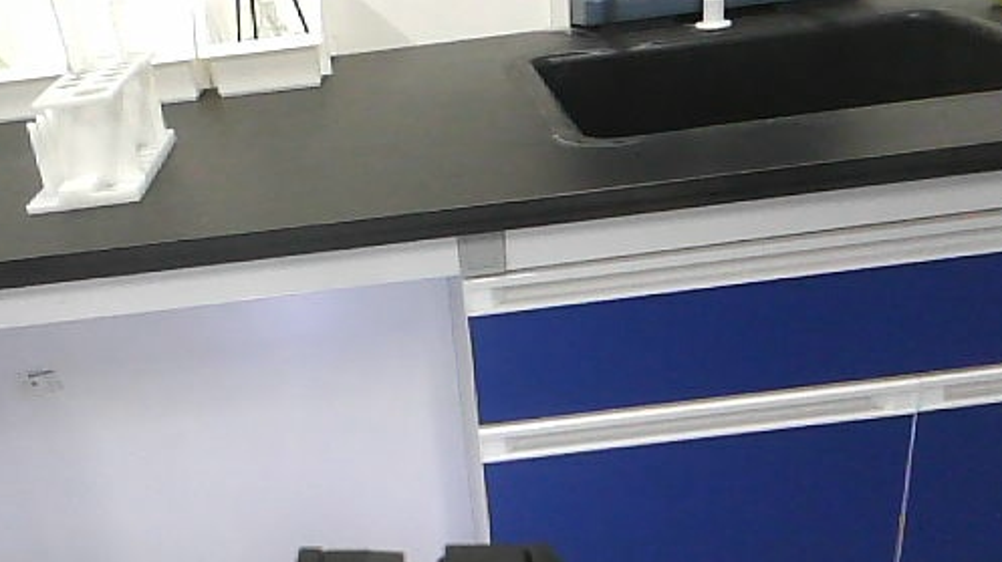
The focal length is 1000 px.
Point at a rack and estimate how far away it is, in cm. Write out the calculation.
Position in the image: (93, 131)
Edge pixels: (87, 72), (105, 206)
Span in pixels = √((105 - 87)² + (206 - 72)²) = 135 px
True span ≈ 12.8 cm
Depth = focal length · true span / span in pixels = 1000 · 12.8 / 135 = 94.8 cm
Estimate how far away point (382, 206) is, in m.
0.798
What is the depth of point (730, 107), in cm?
128.4
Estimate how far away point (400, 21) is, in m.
1.441
